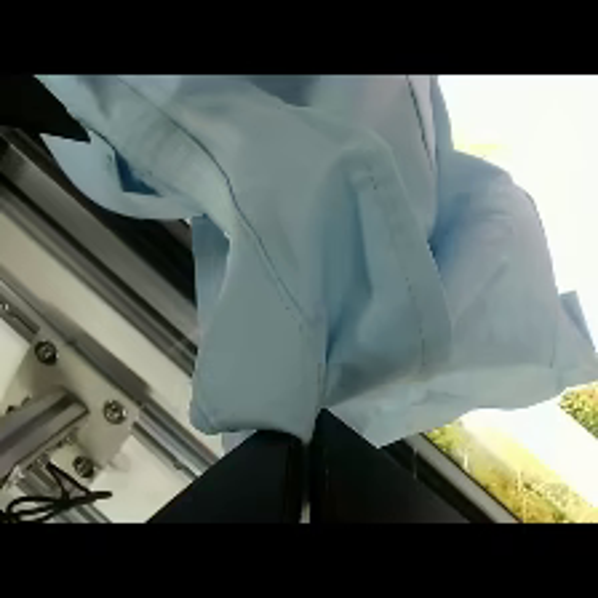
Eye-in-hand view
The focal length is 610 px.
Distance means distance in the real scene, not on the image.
line length point (134, 337) to point (116, 246) = 0.068 metres.
point (196, 452) distance to camera = 0.463 metres.
point (164, 222) camera depth = 0.429 metres.
point (100, 393) z-depth = 0.456 metres.
point (164, 222) → point (100, 393) length = 0.136 metres.
distance camera to point (252, 455) = 0.130 metres.
